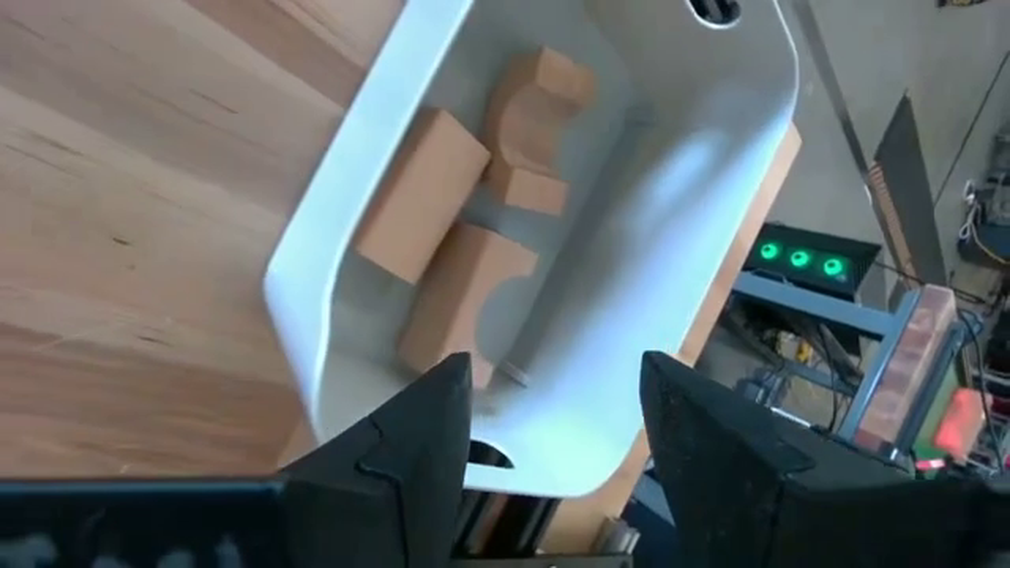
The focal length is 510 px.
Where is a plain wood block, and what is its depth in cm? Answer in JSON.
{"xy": [439, 160], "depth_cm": 19.3}
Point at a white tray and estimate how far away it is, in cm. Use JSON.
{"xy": [671, 142], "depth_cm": 24.8}
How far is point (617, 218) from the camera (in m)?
0.253
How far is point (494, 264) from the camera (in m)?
0.203
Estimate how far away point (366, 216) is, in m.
0.186
